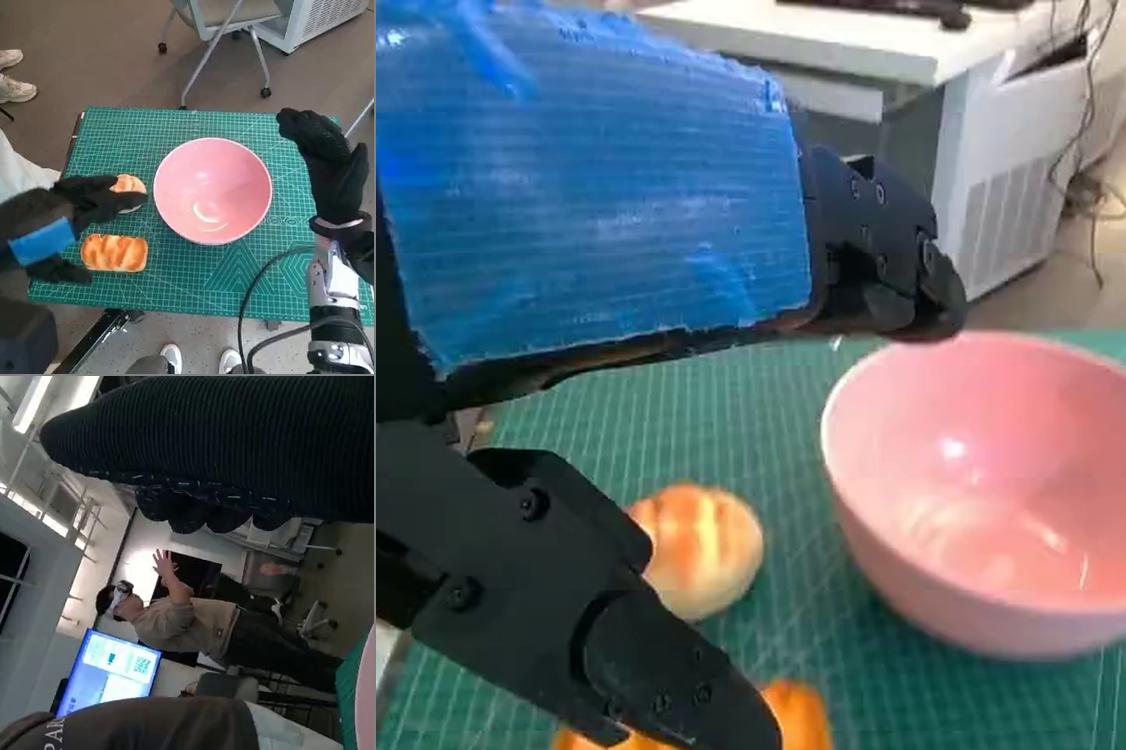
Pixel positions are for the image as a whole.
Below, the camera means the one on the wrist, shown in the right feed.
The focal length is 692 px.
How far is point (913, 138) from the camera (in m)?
1.496
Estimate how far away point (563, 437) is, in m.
0.472
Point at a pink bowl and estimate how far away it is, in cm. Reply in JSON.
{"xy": [1030, 496], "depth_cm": 41.5}
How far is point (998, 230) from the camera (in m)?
1.799
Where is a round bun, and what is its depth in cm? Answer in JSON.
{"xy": [696, 546], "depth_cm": 34.3}
